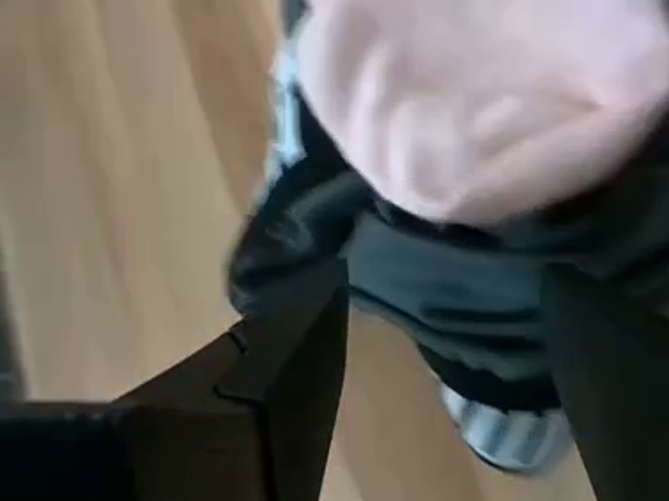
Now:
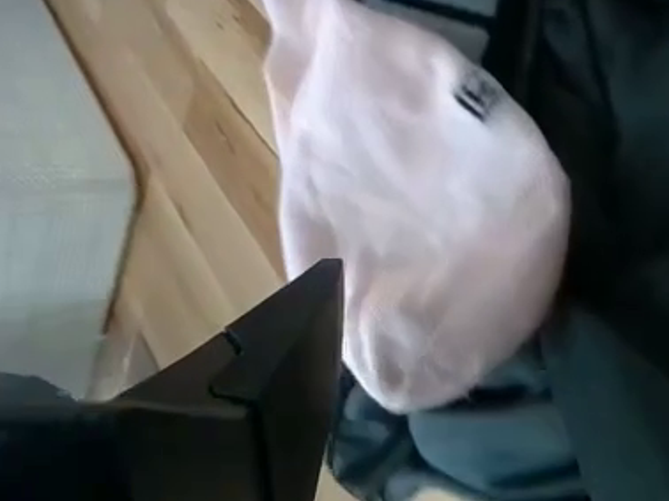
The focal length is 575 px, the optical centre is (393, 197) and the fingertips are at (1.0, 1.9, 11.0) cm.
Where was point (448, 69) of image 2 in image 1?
out of view
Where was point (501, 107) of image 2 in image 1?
out of view
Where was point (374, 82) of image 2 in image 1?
out of view
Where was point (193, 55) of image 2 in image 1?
out of view
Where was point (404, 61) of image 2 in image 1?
out of view
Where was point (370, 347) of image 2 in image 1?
[401, 155]
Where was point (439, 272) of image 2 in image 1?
[508, 106]
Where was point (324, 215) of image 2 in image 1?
[377, 9]
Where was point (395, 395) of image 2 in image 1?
[431, 206]
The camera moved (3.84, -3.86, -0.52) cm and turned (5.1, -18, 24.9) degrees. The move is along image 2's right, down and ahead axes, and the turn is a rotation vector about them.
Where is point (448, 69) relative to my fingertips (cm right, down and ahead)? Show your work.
Match in image 1: out of view, so can't triangulate
Depth by eye ≈ 10.2 cm
Right of the camera = (x - centre x) × depth / focal length = (448 - 393) × 10.2 / 575 = 1.0 cm
Down from the camera = (y - centre y) × depth / focal length = (69 - 197) × 10.2 / 575 = -2.3 cm
Offset = (right, down, depth) - fingertips = (1.0, -2.3, 10.2) - (1.0, 1.9, 11.0) = (0.0, -4.2, -0.8) cm
Would closing now pinch that exact spot? no
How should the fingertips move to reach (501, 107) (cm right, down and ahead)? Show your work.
Match in image 1: out of view, so can't triangulate
Depth by eye ≈ 9.8 cm
Right of the camera = (x - centre x) × depth / focal length = (501 - 393) × 9.8 / 575 = 1.8 cm
Down from the camera = (y - centre y) × depth / focal length = (107 - 197) × 9.8 / 575 = -1.5 cm
Offset = (right, down, depth) - fingertips = (1.8, -1.5, 9.8) - (1.0, 1.9, 11.0) = (0.8, -3.4, -1.2) cm
Would closing now pinch that exact spot? no
